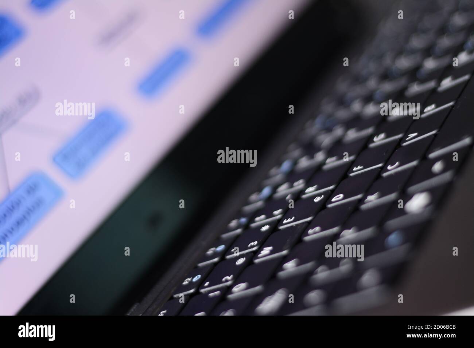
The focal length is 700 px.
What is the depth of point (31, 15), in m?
0.20
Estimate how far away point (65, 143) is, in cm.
19.8
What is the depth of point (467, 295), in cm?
14.1
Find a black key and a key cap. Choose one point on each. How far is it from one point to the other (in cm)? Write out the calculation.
Black key: pixel (390, 244), depth ≈ 14.2 cm
Key cap: pixel (415, 208), depth ≈ 14.7 cm
Offset across the image ≈ 0.9 cm
Depth offset = 14.7 − 14.2 = 0.5 cm
Total distance = √(offset across the image² + depth offset²) = √(0.9² + 0.5²) = 1.0 cm
